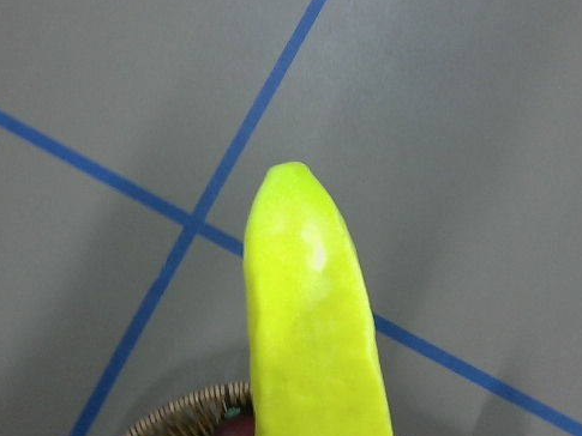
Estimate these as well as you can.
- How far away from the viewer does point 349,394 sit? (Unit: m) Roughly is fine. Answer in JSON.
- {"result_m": 0.14}
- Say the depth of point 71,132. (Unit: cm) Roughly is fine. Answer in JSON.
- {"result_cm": 40}
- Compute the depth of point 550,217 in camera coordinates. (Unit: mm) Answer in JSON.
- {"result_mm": 428}
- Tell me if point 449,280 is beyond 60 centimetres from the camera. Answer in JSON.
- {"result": false}
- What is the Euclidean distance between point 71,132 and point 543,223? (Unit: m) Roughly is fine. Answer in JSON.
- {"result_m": 0.36}
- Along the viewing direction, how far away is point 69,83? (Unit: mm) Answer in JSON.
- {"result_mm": 403}
